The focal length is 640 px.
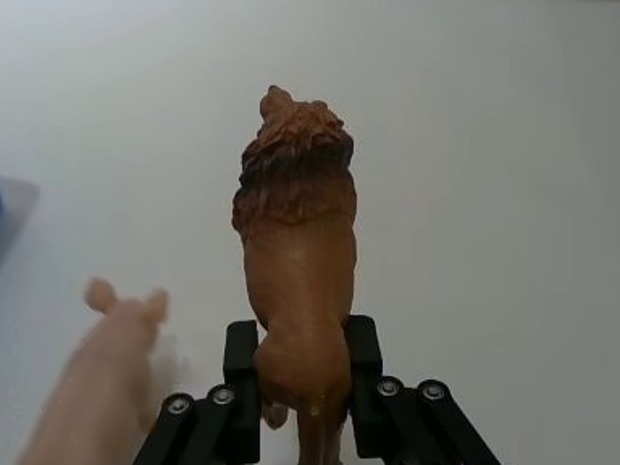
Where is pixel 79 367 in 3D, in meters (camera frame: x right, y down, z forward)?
(-0.072, 0.042, 0.200)

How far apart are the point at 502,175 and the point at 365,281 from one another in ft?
0.362

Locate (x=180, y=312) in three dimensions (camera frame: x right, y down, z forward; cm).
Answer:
(-5.7, 3.5, 28.0)

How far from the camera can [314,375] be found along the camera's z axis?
6.01 inches

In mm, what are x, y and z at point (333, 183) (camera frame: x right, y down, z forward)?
(6, -13, 162)

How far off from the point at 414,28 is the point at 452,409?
36.0 cm

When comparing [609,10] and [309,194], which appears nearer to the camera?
[309,194]

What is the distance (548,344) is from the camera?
276 mm

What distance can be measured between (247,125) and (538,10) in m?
0.256

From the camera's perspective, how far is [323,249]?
6.31 inches

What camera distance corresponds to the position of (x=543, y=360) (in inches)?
10.65

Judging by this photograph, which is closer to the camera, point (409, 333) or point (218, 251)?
point (409, 333)

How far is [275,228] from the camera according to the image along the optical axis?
0.526 ft

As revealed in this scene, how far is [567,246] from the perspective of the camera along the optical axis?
0.316 metres

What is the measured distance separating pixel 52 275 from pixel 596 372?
0.782 ft

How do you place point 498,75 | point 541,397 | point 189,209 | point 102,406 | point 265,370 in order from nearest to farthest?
point 265,370 → point 102,406 → point 541,397 → point 189,209 → point 498,75

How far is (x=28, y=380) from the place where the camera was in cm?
25.3

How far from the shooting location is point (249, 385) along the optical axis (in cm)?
15.4

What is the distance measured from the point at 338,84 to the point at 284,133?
0.821ft

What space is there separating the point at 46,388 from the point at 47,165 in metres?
0.137

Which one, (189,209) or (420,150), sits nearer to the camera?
(189,209)

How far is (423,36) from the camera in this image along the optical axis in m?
0.444

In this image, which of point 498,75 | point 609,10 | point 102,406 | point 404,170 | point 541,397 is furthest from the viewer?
point 609,10
